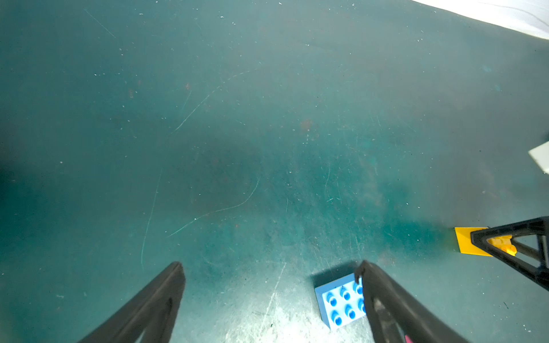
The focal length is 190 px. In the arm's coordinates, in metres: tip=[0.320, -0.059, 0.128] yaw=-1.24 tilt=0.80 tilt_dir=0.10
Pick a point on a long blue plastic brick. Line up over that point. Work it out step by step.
Long blue plastic brick: at (340, 298)
Going straight down, the gripper lands at: (248, 253)
Offset right in the image ~ 0.092 m
Offset up in the image ~ -0.040 m
Image right, in the arm's axes = (cos(yaw), sin(yaw)) = (cos(-1.24), sin(-1.24)) = (0.325, -0.946)
Image up, in the arm's axes = (-sin(yaw), cos(yaw)) = (0.946, 0.325)
Move = offset right * image right + offset up * image up = 0.092 * (0.325, -0.946) + (-0.040) * (0.946, 0.325) = (-0.008, -0.100) m
Target = tip + move = (0.320, -0.059) + (-0.008, -0.100) = (0.312, -0.159) m
Distance to move = sqrt((-0.008)**2 + (-0.100)**2) = 0.100 m
Lined up before moving (within 0.02 m)? 0.100 >= 0.02, so no
